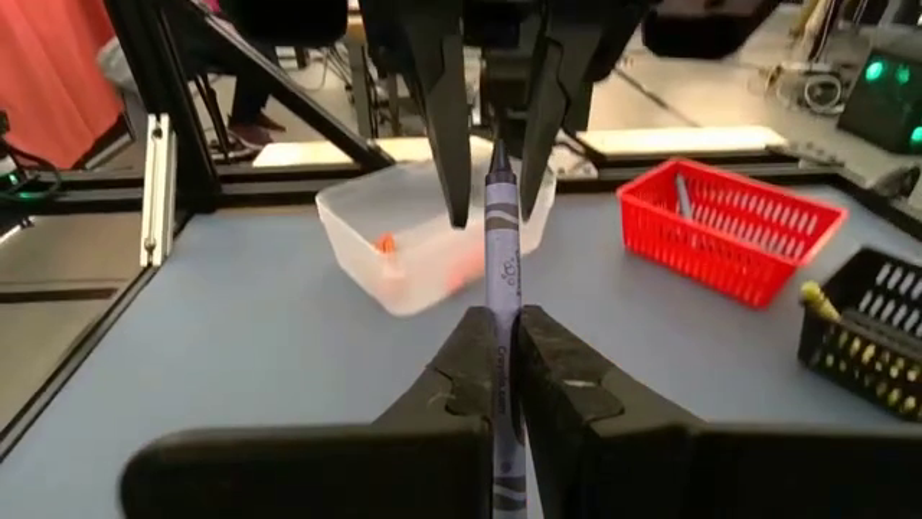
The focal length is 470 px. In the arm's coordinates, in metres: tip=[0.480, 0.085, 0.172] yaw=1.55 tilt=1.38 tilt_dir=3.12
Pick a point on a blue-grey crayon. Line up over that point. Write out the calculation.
Blue-grey crayon: at (513, 496)
Going straight down, the gripper lands at: (507, 337)
Offset right in the picture: about 0.000 m
Offset up in the picture: about -0.029 m
Picture right, in the arm's axes = (cos(yaw), sin(yaw)) = (cos(1.55), sin(1.55)) = (0.021, 1.000)
Picture up, in the arm's axes = (-sin(yaw), cos(yaw)) = (-1.000, 0.021)
Move = offset right * picture right + offset up * picture up = 0.000 * (0.021, 1.000) + (-0.029) * (-1.000, 0.021) = (0.029, -0.001) m
Target = tip + move = (0.480, 0.085) + (0.029, -0.001) = (0.509, 0.084) m
Length of the move = sqrt(0.029^2 + (-0.001)^2) = 0.029 m
Lined up to begin with (within 0.02 m)? 0.029 >= 0.02, so no
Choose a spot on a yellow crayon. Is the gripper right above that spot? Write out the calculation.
Yellow crayon: at (814, 297)
Going straight down, the gripper lands at: (507, 337)
Offset right in the picture: about 0.205 m
Offset up in the picture: about 0.149 m
Picture right, in the arm's axes = (cos(yaw), sin(yaw)) = (cos(1.55), sin(1.55)) = (0.021, 1.000)
Picture up, in the arm's axes = (-sin(yaw), cos(yaw)) = (-1.000, 0.021)
Move = offset right * picture right + offset up * picture up = 0.205 * (0.021, 1.000) + 0.149 * (-1.000, 0.021) = (-0.145, 0.208) m
Target = tip + move = (0.480, 0.085) + (-0.145, 0.208) = (0.335, 0.293) m
Length of the move = sqrt((-0.145)^2 + 0.208^2) = 0.254 m
Lined up (within 0.02 m)? 0.254 >= 0.02, so no
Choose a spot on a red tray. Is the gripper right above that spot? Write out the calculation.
Red tray: at (757, 231)
Going straight down, the gripper lands at: (507, 337)
Offset right in the picture: about 0.258 m
Offset up in the picture: about 0.296 m
Picture right, in the arm's axes = (cos(yaw), sin(yaw)) = (cos(1.55), sin(1.55)) = (0.021, 1.000)
Picture up, in the arm's axes = (-sin(yaw), cos(yaw)) = (-1.000, 0.021)
Move = offset right * picture right + offset up * picture up = 0.258 * (0.021, 1.000) + 0.296 * (-1.000, 0.021) = (-0.291, 0.264) m
Target = tip + move = (0.480, 0.085) + (-0.291, 0.264) = (0.189, 0.349) m
Length of the move = sqrt((-0.291)^2 + 0.264^2) = 0.393 m
Lined up (within 0.02 m)? 0.393 >= 0.02, so no
